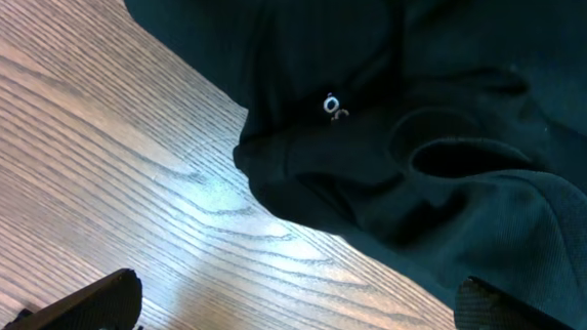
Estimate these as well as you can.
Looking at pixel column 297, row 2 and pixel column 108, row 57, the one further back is pixel column 108, row 57.
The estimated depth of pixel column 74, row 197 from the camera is 22.3 cm.
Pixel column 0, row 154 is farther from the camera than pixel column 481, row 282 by 13.4 cm.
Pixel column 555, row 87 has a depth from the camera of 14.5 cm.
